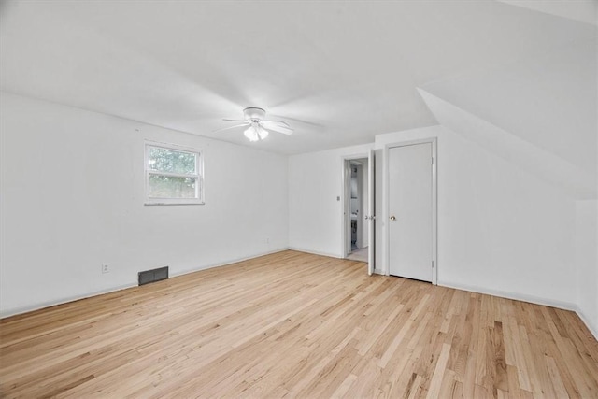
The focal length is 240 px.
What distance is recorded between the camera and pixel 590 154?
1.59 m

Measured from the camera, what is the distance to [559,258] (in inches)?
110

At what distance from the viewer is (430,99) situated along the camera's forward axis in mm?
2553

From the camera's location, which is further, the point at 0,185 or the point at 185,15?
the point at 0,185

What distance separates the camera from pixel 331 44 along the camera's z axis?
5.55ft

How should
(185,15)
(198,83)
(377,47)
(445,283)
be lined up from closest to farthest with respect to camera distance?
(185,15) → (377,47) → (198,83) → (445,283)

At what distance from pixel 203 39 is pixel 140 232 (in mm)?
3029

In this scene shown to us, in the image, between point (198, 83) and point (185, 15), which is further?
point (198, 83)

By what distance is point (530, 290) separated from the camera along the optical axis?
295 centimetres

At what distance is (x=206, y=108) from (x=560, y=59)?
10.2 ft

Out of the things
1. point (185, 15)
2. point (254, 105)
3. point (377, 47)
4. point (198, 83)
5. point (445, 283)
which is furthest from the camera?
point (445, 283)

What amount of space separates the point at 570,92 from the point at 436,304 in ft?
7.94

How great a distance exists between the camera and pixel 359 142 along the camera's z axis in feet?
15.6

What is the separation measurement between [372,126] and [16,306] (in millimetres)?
4921

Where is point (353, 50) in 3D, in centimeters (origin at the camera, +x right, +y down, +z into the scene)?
(40, -110, 177)

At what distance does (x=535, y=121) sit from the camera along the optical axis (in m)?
1.77

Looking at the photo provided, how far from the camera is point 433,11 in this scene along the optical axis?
135cm

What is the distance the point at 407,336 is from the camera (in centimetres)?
221

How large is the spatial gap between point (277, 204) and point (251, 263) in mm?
1589

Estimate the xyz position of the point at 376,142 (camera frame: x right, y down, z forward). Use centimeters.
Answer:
(133, -99, 415)

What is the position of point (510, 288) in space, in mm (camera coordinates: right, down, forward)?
(2705, 1135, 3062)

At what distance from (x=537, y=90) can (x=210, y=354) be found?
3.05 m

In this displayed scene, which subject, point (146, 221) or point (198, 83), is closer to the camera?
point (198, 83)
